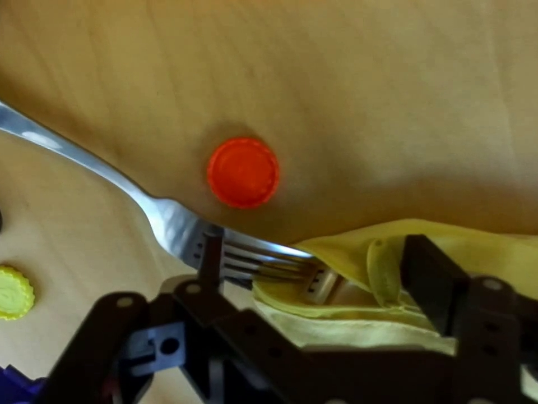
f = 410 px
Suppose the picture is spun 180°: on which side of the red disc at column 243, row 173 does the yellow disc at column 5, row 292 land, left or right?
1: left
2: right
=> 2
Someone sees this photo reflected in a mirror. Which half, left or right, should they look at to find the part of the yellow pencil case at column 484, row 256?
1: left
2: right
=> 1
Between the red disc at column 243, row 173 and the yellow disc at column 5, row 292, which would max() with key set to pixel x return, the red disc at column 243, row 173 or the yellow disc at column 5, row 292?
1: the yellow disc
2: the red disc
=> 2
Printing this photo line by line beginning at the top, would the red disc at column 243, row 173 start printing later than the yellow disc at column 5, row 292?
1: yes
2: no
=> 2
